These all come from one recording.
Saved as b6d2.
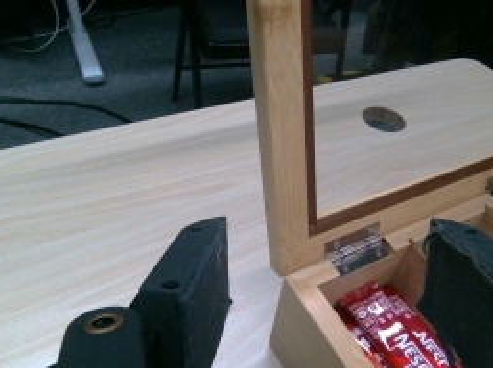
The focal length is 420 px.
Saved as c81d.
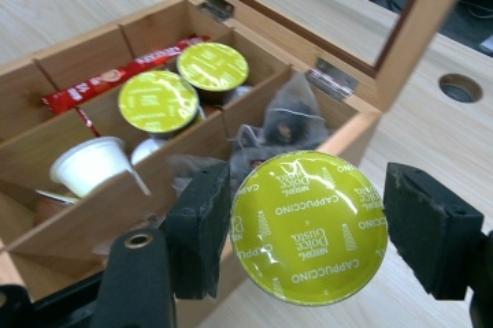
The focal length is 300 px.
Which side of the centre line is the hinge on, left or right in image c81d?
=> Right
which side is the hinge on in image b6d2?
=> Right
